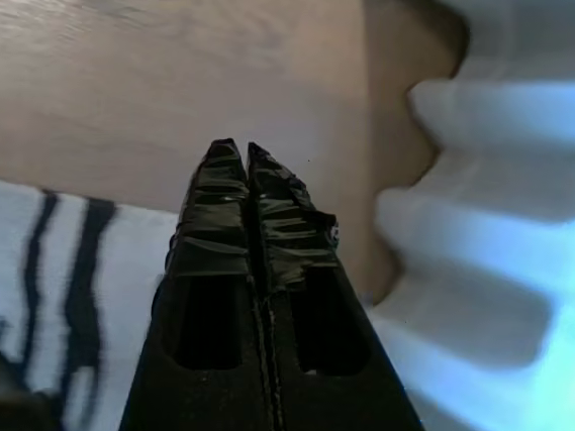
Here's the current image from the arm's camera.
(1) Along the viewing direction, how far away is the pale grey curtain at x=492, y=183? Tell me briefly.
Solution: Depth: 0.902 m.
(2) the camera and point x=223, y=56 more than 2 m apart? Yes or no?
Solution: No
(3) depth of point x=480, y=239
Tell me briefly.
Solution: It's about 0.875 m away.
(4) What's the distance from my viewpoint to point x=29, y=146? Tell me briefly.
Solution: Its depth is about 0.706 m.
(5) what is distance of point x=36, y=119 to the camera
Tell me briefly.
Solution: Approximately 0.706 m.
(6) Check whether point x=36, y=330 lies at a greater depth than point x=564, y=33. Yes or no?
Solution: No
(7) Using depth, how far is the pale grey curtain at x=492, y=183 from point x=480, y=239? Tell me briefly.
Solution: Looks like 0.081 m.
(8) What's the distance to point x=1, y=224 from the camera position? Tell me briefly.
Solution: It's roughly 0.700 m from the lens.
